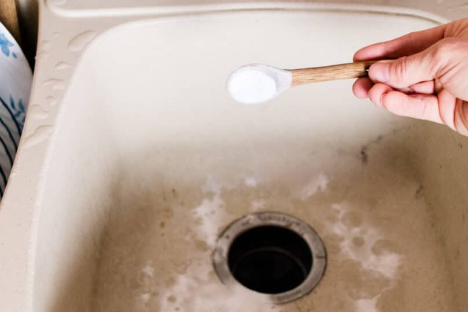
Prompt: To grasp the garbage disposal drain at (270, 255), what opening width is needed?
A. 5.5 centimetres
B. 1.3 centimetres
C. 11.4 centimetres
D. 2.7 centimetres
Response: C

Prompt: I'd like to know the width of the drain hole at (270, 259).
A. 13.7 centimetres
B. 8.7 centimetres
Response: B

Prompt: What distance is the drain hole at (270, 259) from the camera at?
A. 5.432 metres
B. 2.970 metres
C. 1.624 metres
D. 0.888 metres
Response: D

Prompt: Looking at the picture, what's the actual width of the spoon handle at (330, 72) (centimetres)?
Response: 1.2 centimetres.

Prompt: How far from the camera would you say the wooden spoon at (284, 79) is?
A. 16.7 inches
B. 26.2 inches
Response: B

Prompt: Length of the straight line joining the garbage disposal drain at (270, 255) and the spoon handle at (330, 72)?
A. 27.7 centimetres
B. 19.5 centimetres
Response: A

